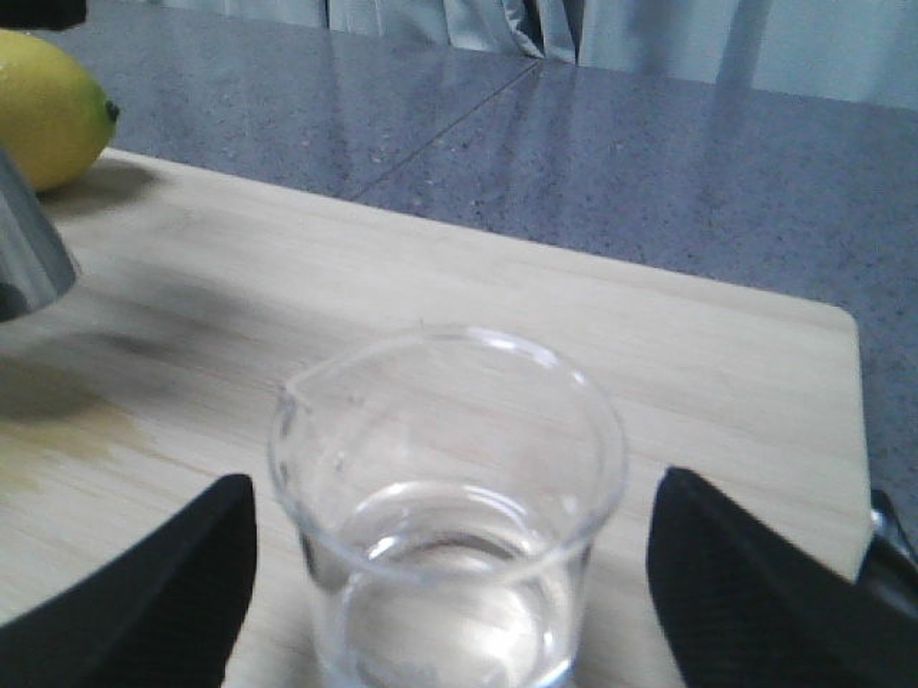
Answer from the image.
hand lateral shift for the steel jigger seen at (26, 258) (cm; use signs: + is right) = -10.4
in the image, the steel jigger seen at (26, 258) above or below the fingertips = above
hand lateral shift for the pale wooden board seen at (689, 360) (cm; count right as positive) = 6.7
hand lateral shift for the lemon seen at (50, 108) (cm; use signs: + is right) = -15.0
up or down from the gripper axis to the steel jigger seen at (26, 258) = up
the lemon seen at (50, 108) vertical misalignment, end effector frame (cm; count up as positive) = 5.6
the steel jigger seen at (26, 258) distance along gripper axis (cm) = 6.6
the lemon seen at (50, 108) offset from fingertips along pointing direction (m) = 0.175
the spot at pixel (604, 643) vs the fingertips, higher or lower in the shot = lower
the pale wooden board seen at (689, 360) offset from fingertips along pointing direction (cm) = 9.1
